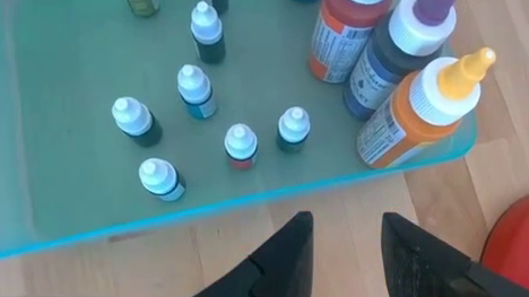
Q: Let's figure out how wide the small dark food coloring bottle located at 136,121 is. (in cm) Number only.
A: 1.7
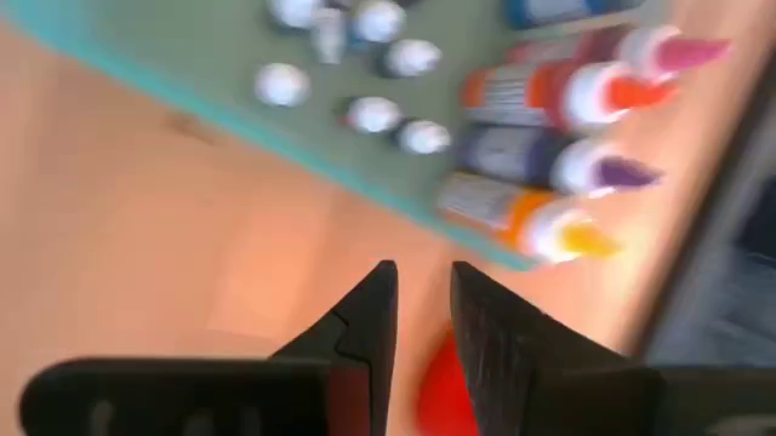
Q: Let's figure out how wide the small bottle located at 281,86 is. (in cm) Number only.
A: 2.7
